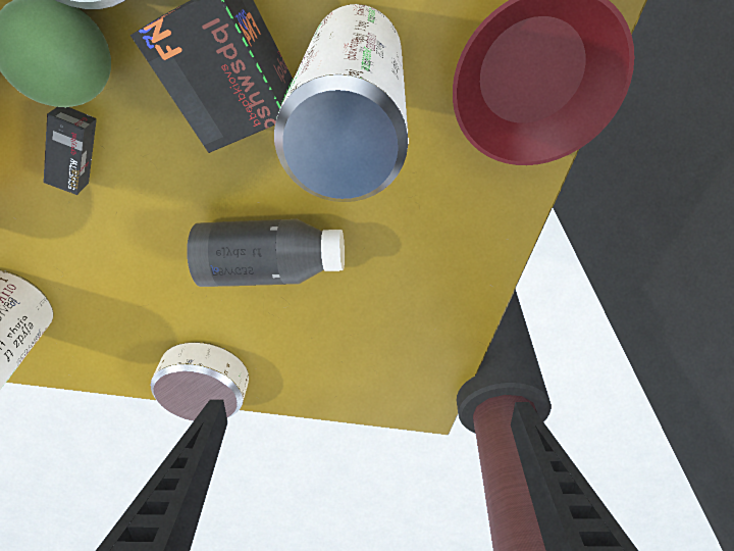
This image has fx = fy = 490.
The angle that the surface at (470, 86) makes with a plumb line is 37 deg.
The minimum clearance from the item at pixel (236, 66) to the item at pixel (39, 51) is 0.03 m.
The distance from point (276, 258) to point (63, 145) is 0.15 m.
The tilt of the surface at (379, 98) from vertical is 46 deg.
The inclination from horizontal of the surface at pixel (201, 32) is 0 deg.
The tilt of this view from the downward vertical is 39 deg.
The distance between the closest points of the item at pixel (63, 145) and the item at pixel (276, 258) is 0.08 m.
